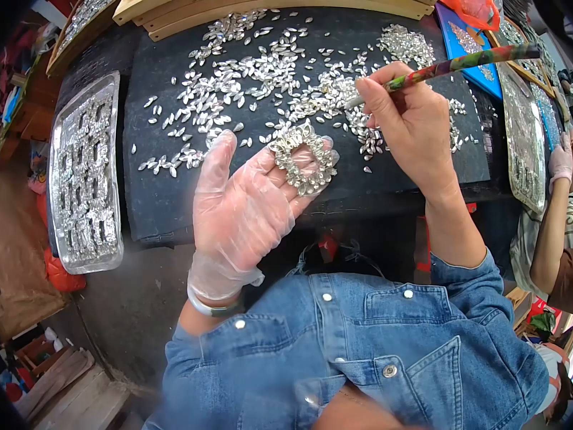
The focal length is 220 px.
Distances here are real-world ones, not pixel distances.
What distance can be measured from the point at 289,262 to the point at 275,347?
202mm

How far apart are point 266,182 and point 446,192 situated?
172 millimetres

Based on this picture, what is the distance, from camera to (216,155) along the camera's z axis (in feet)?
0.511

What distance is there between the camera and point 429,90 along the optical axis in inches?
4.88

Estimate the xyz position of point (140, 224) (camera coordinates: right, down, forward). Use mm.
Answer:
(-184, 11, 233)

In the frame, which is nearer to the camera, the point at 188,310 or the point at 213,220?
the point at 213,220

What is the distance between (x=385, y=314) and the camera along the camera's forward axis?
199 mm

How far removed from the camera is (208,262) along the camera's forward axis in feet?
0.584

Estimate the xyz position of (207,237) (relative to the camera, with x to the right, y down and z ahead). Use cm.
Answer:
(-6.3, 1.8, 16.7)

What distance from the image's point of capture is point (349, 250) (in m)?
0.453

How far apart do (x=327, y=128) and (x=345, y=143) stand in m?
0.025

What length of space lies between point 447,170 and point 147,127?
338 millimetres

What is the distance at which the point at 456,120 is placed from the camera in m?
0.217

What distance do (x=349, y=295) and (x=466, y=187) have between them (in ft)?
0.721

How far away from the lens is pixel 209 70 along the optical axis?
0.720 feet

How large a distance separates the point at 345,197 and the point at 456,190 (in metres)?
0.120

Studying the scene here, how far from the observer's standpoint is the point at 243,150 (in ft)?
0.747

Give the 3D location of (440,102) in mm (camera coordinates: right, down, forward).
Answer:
(121, -90, 125)

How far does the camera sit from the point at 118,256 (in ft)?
0.718
